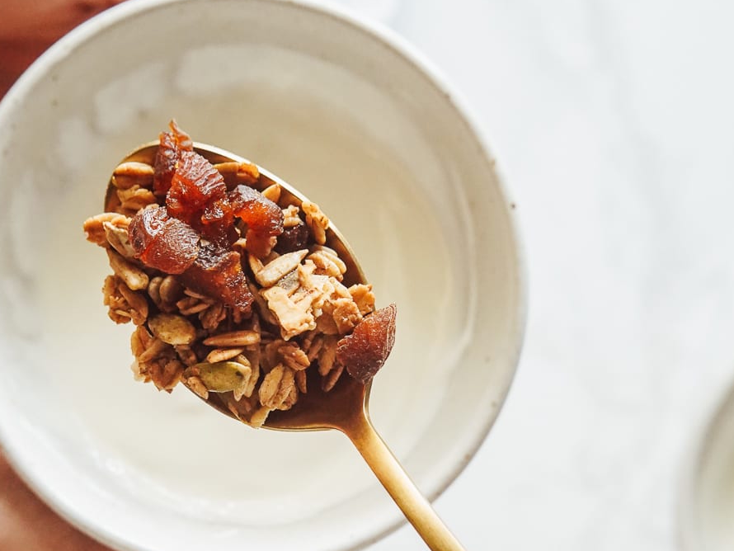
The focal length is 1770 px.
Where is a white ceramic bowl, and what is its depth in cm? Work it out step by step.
Location: (330, 157)
Endpoints: (121, 548), (335, 10)
Span in pixels = sqrt((335 - 121)**2 + (548 - 10)**2) = 579 px
Actual span ~ 13.7 cm
Distance = focal length * actual span / span in pixels = 1770 * 13.7 / 579 = 41.9 cm
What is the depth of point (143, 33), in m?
0.407
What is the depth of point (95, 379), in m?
0.434
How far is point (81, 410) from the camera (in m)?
0.432
